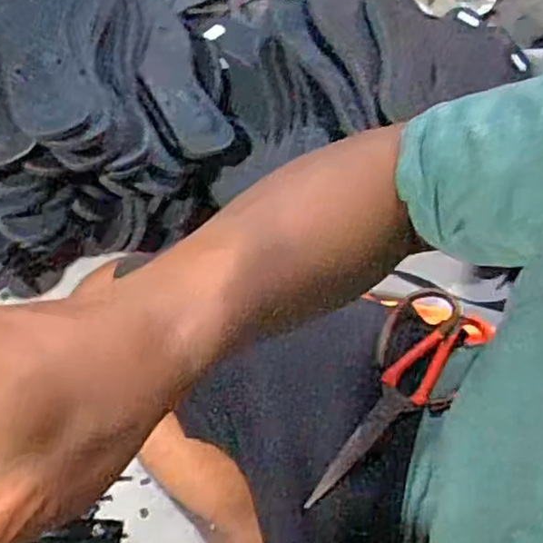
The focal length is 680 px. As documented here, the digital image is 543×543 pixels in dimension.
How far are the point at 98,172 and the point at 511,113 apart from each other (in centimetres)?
46.0

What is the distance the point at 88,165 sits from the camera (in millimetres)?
655

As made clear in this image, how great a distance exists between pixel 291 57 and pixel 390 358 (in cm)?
35.9

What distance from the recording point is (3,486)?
182 millimetres

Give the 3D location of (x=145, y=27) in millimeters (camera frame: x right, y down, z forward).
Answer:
(-139, -269, 739)

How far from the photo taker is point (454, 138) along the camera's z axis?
0.345m

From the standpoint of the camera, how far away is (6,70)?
25.27 inches

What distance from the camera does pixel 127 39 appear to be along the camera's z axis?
0.716 meters

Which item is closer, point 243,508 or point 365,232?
point 365,232

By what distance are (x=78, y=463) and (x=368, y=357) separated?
40.1 centimetres

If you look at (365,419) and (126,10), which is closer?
(365,419)

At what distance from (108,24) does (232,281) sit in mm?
532

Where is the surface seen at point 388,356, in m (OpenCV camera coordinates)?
(0.097, 0.070, 0.573)

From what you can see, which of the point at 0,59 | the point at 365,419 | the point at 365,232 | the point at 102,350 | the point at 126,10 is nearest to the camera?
the point at 102,350

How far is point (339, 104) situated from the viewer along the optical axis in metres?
0.718

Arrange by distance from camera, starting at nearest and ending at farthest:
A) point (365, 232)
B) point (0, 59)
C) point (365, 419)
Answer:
point (365, 232), point (365, 419), point (0, 59)

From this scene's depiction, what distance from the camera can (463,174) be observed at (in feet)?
1.113

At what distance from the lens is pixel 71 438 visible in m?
0.194

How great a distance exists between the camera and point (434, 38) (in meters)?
0.811

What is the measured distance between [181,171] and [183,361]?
520mm

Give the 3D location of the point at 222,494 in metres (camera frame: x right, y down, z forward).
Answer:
(-0.041, 0.184, 0.581)

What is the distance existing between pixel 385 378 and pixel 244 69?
397mm

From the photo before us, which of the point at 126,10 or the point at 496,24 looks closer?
the point at 126,10
